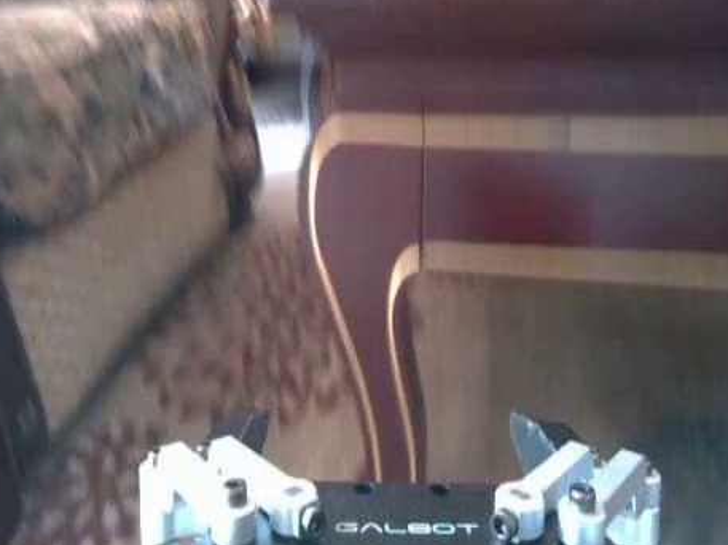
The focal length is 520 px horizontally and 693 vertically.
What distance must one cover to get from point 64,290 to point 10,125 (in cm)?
20.4

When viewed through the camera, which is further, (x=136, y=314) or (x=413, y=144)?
(x=136, y=314)

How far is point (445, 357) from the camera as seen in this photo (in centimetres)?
94.2

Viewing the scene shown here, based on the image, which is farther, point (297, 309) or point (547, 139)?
point (297, 309)

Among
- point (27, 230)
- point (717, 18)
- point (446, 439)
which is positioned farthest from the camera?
point (446, 439)

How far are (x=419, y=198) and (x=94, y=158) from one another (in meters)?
0.52

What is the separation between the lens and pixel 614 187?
0.46 metres

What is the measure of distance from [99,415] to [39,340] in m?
0.18

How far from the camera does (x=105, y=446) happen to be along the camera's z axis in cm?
82.1

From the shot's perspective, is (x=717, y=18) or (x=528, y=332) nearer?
(x=717, y=18)

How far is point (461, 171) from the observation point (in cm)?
47.8

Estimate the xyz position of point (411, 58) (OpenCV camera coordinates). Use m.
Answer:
(0.041, -0.139, 0.441)

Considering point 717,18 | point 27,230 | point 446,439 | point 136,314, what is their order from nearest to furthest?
1. point 717,18
2. point 27,230
3. point 446,439
4. point 136,314

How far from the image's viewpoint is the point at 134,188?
899mm

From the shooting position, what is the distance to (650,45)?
39.2 centimetres

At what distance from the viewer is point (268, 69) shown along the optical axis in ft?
6.59

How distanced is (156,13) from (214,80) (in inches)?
8.55

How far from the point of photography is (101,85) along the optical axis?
0.74 metres

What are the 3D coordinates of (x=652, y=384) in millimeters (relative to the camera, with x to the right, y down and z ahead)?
(481, 140, 865)

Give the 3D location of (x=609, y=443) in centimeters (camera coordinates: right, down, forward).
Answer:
(36.9, 19.2, 78.1)

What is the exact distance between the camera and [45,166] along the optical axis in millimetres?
678

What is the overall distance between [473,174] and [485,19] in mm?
112

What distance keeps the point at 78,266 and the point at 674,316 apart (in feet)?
3.49
